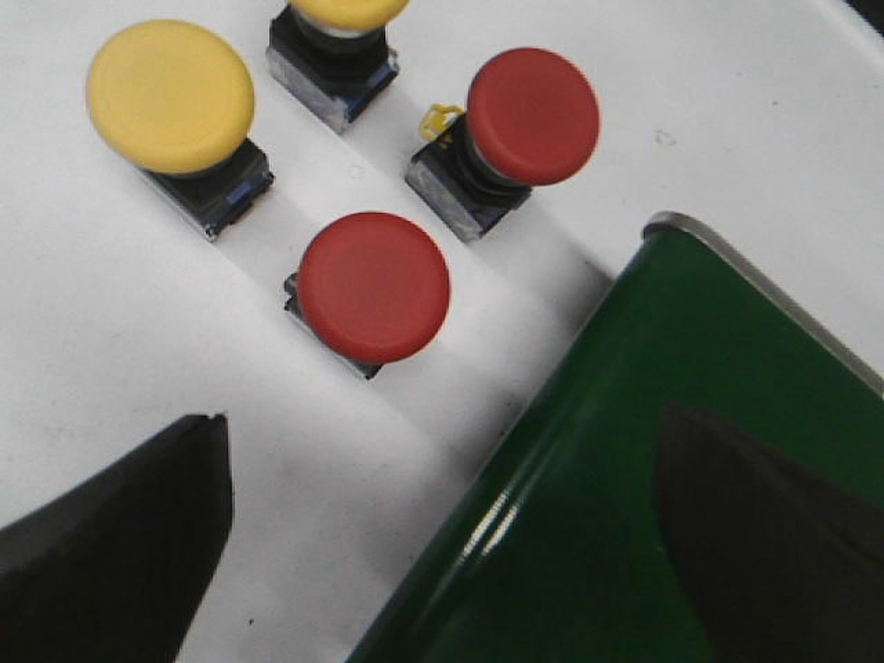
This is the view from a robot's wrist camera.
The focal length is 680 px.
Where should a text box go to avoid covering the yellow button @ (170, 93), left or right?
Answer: right
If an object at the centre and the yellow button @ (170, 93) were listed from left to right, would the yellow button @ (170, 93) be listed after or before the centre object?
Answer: before
